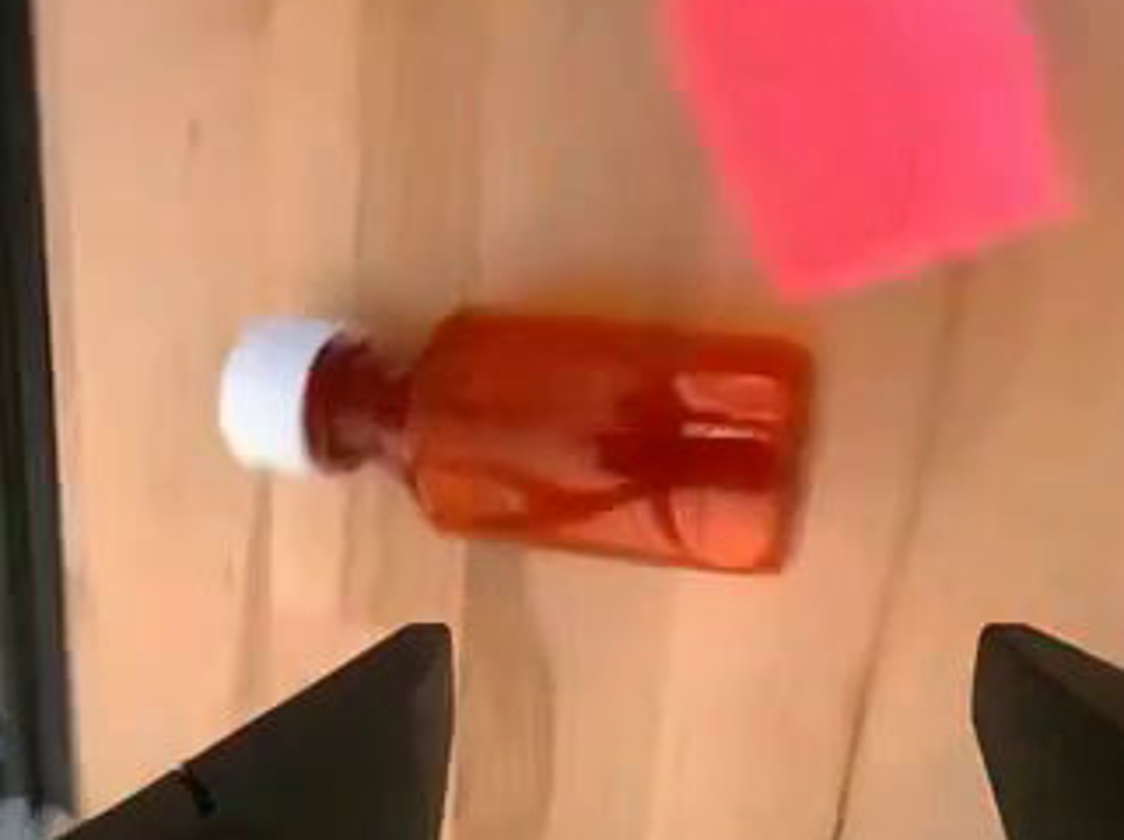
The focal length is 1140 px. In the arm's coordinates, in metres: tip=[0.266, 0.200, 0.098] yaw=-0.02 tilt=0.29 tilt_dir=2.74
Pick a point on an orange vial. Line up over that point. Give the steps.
Orange vial: pixel (583, 432)
Going straight down, the gripper lands at: (850, 459)
Error right in the picture ~ -0.045 m
Error up in the picture ~ 0.006 m
Picture right, in the arm's axes = (cos(yaw), sin(yaw)) = (cos(-0.02), sin(-0.02)) = (1.000, -0.020)
Picture up, in the arm's axes = (-sin(yaw), cos(yaw)) = (0.020, 1.000)
Move = error right * picture right + error up * picture up = -0.045 * (1.000, -0.020) + 0.006 * (0.020, 1.000) = (-0.045, 0.007) m
New position = tip + move = (0.266, 0.200) + (-0.045, 0.007) = (0.221, 0.207) m
Distance to move = sqrt((-0.045)**2 + 0.007**2) = 0.046 m
Already lined up (within 0.02 m)? 0.046 >= 0.02, so no
